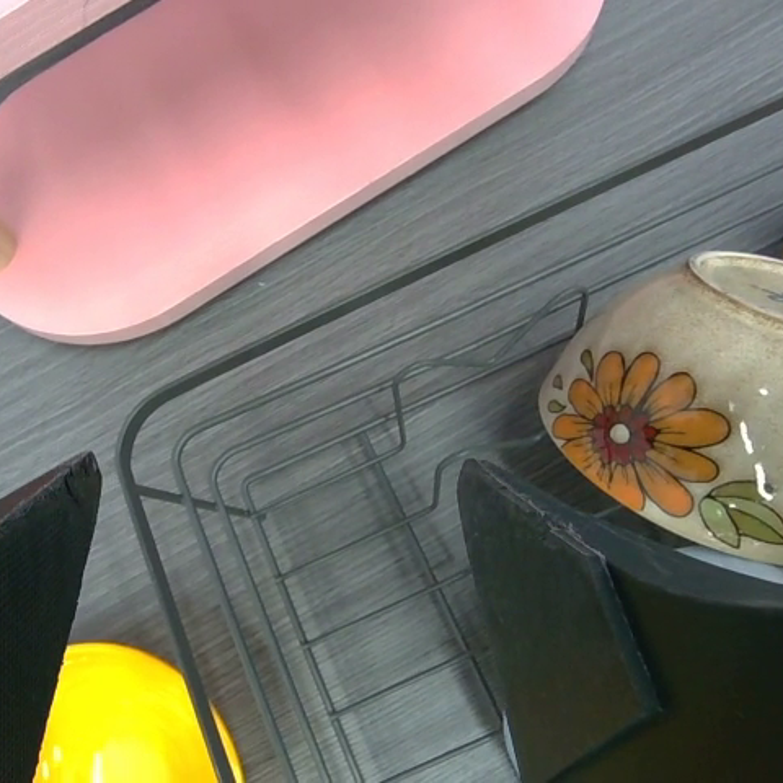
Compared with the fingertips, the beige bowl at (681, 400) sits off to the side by 12 cm to the right.
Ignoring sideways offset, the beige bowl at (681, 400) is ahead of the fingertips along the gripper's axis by 4 cm.
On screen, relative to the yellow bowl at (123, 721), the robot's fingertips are higher.
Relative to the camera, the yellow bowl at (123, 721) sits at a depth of 28 cm.
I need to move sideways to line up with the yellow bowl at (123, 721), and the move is 8 cm to the left.
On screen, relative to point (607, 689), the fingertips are higher.
